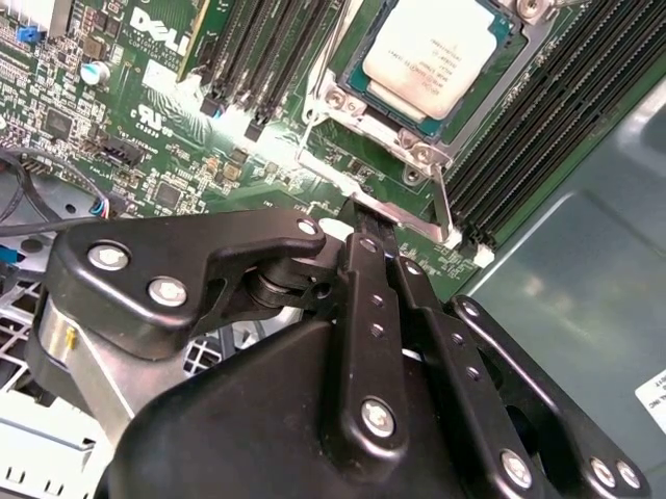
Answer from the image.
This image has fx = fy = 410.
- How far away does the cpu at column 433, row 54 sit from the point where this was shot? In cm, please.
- 16.5 cm
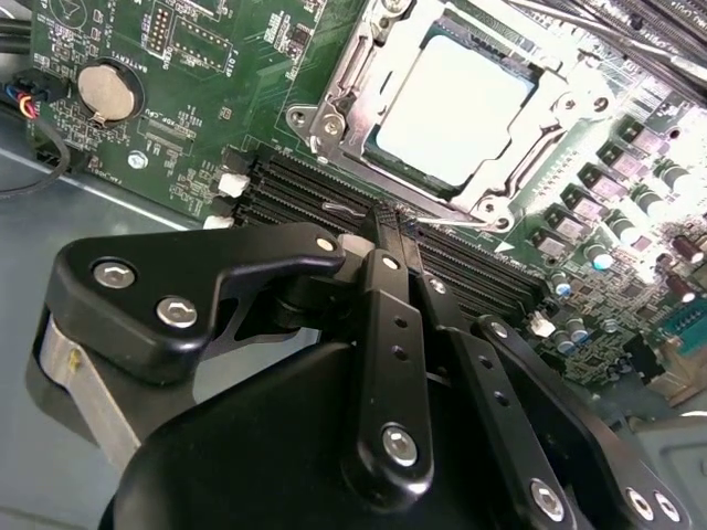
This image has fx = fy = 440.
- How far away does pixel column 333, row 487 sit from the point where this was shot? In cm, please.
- 6.0 cm
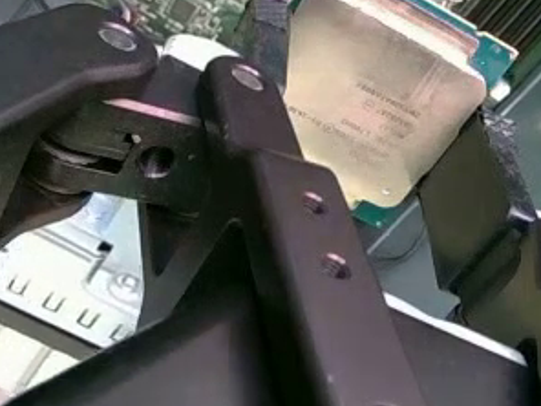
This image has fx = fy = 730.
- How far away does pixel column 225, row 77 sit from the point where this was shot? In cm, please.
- 10.5 cm
